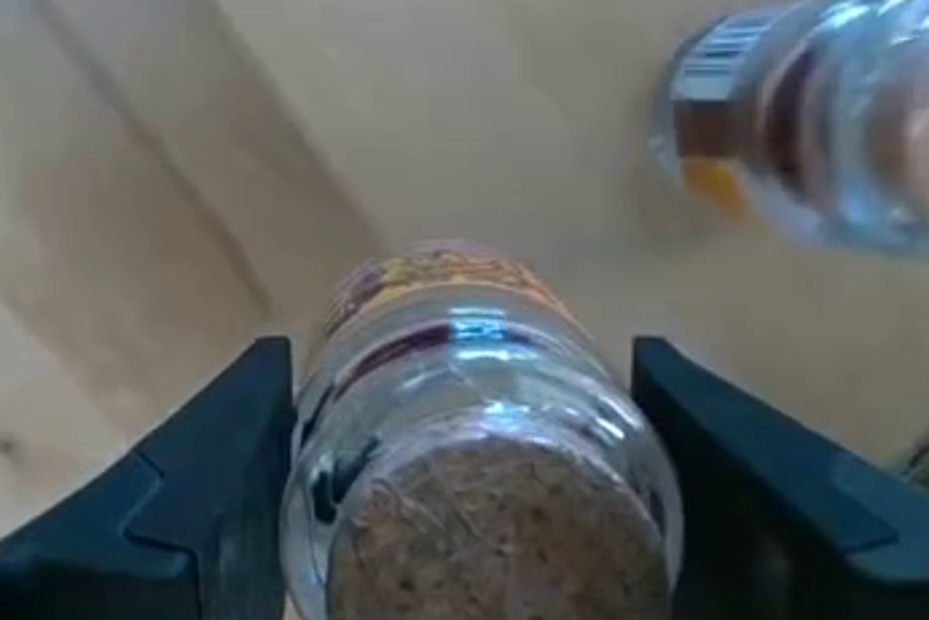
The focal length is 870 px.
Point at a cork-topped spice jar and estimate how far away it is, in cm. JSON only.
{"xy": [476, 503], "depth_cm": 7.0}
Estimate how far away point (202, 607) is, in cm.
6.3
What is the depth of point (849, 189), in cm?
12.0
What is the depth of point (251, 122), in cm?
19.6
